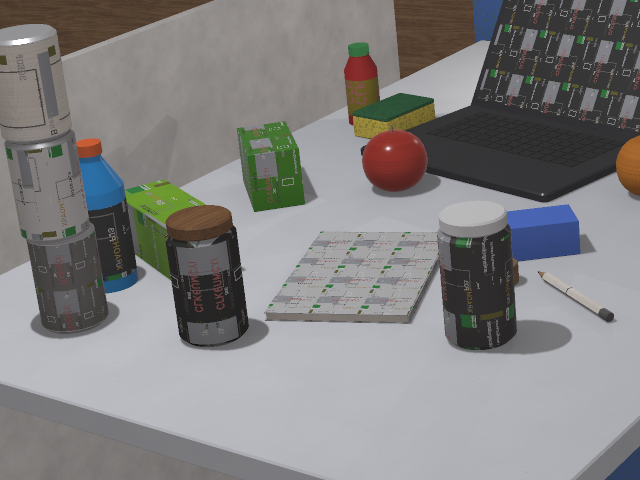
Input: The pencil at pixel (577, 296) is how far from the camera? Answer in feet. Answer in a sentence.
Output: The pencil at pixel (577, 296) sits about 5.5 feet away.
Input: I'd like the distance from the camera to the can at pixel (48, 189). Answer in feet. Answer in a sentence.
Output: The camera is 5.4 feet from the can at pixel (48, 189).
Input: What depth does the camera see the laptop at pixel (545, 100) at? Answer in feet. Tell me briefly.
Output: Around 7.3 feet.
